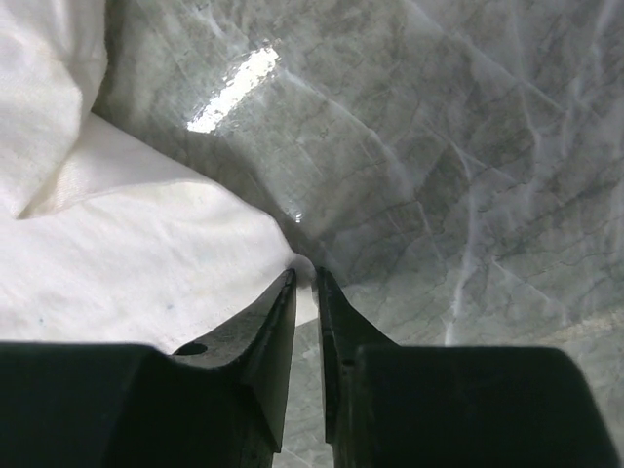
how far apart the spot at pixel [557, 71] and the spot at pixel [205, 89]
[m] No need to be exact. Just the number.
Answer:
0.10
What is the depth value of the spot at pixel [177, 290] in m? No need to be exact. Just the number.
Answer:
0.17
Estimate the camera's range to the spot at pixel [205, 89]. [m] No need to be exact. Just the number.
Answer:
0.12
Depth reading at the spot at pixel [36, 132] in m? No need to be exact. Just the number.
Answer:
0.12
Let me know the depth of the spot at pixel [284, 308]. [m] No need to be exact. Just the number.
Answer:
0.11
Length of the straight line joining the spot at pixel [177, 290] and the spot at pixel [36, 132] in m? No need to be exact. Just the number.
Answer:
0.08
I need the depth offset of the spot at pixel [313, 243] relative to the spot at pixel [557, 71], please. [m] No need to be exact. Just the number.
Answer:
0.04
Report the depth value at the spot at pixel [314, 175]. [m] No need to be exact. Just the number.
Answer:
0.13
